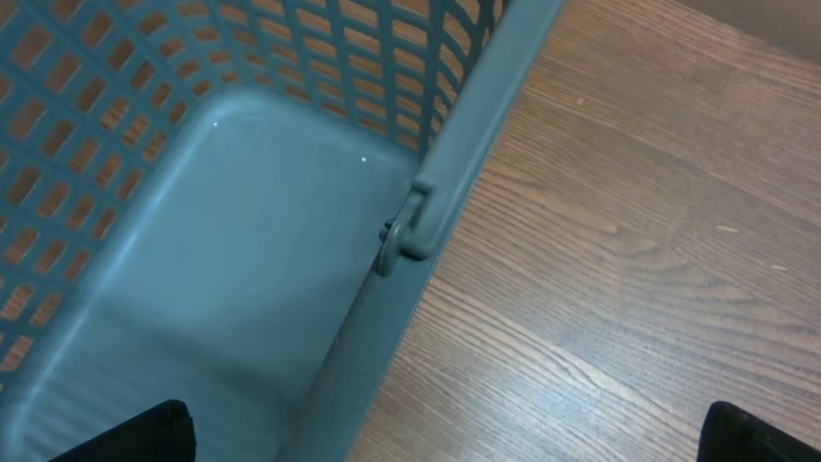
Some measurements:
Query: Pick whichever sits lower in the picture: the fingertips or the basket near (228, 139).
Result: the fingertips
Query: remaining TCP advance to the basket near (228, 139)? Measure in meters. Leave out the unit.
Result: 0.351
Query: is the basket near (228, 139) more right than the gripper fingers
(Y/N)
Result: N
